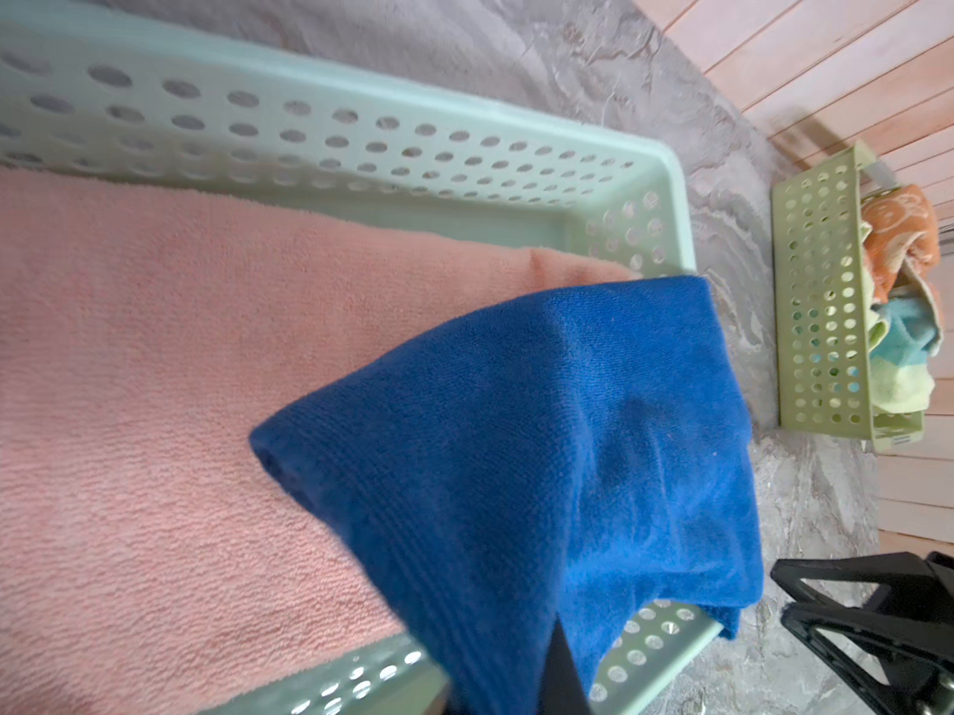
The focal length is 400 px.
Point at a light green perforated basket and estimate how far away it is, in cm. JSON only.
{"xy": [822, 336], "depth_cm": 41.7}
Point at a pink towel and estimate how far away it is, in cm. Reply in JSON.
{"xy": [154, 314], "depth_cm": 13.7}
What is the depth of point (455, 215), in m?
0.23
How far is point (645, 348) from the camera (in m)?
0.18
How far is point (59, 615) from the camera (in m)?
0.13
